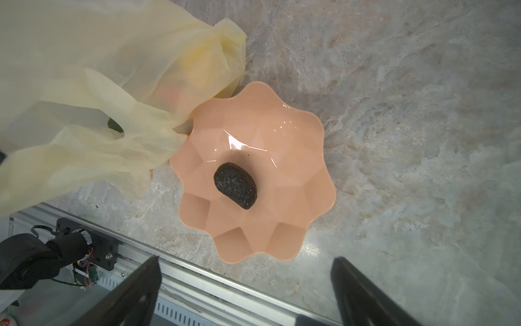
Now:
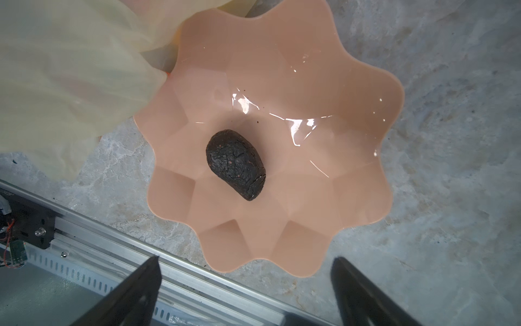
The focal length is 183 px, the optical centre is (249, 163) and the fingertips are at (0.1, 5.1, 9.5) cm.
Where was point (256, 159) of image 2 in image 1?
[246, 178]
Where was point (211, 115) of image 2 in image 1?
[217, 155]
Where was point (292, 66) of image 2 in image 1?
[261, 118]
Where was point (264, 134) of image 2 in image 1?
[254, 163]
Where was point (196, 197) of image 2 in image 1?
[211, 212]
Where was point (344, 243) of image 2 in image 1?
[331, 240]
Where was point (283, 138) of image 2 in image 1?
[267, 163]
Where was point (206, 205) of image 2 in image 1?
[219, 217]
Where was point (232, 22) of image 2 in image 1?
[221, 102]
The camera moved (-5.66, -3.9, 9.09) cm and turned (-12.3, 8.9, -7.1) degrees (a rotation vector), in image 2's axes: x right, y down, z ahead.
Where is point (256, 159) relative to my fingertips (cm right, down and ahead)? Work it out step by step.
In image 1: (246, 178)
Lens distortion: small
With the camera's turn undone = (246, 178) rotated by (12.3, -8.9, 7.1) degrees = (218, 136)
Disparity in x = 218 - 256 = -38 px
Pixels from centre = 218 - 249 = -31 px
Depth = (focal length * move right - pixels from centre * move ahead) / disparity = (183 * (-5.66) - (-31) * 9.09) / (-38) = (-1035.78 - (-281.79)) / (-38) = -753.99 / (-38) = 19.8 cm
Right of the camera = (x - centre x) * depth / focal length = (256 - 249) * 19.8 / 183 = 0.8 cm
Down from the camera = (y - centre y) * depth / focal length = (159 - 163) * 19.8 / 183 = -0.4 cm
Offset = (right, down, depth) - fingertips = (0.8, -0.4, 19.8) - (0.1, 5.1, 9.5) = (0.7, -5.5, 10.3) cm
Would closing now pinch that exact spot? no
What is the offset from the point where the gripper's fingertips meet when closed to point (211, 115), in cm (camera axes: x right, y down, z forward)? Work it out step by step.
In image 1: (217, 155)
Lens distortion: small
With the camera's turn undone = (217, 155) rotated by (12.3, -8.9, 7.1) degrees = (189, 107)
Disparity in x = 189 - 211 = -22 px
Pixels from centre = 189 - 249 = -60 px
Depth = (focal length * move right - pixels from centre * move ahead) / disparity = (183 * (-5.66) - (-60) * 9.09) / (-22) = (-1035.78 - (-545.4)) / (-22) = -490.38 / (-22) = 22.3 cm
Right of the camera ≈ -4.6 cm
Down from the camera ≈ -5.4 cm
Offset = (right, down, depth) - fingertips = (-4.6, -5.4, 22.3) - (0.1, 5.1, 9.5) = (-4.7, -10.5, 12.8) cm
Would closing now pinch that exact spot? no
